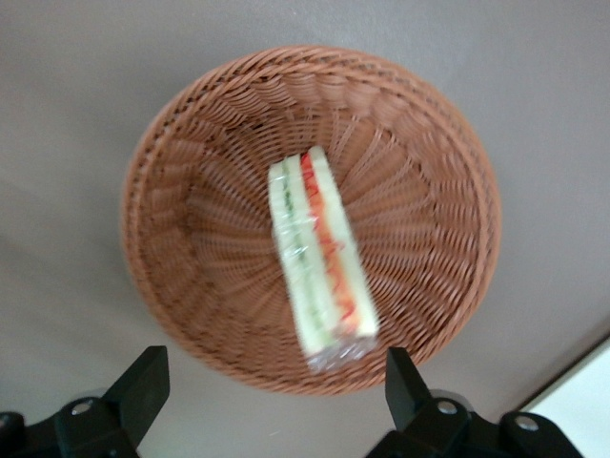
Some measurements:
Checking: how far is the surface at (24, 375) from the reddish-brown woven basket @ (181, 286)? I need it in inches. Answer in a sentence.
From the surface at (24, 375) to the reddish-brown woven basket @ (181, 286) it is 10.5 inches.
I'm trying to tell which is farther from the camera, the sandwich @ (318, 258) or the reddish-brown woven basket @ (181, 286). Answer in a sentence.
When the sandwich @ (318, 258) and the reddish-brown woven basket @ (181, 286) are compared by camera distance, the farther is the reddish-brown woven basket.
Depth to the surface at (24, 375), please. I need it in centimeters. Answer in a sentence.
Relative to the camera, the surface at (24, 375) sits at a depth of 42.9 centimeters.
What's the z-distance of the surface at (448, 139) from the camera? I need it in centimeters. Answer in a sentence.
In camera coordinates, the surface at (448, 139) has a depth of 25.5 centimeters.
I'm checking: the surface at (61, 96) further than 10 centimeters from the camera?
yes
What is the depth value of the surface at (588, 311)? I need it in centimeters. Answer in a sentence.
In this image, the depth of the surface at (588, 311) is roughly 35.9 centimeters.
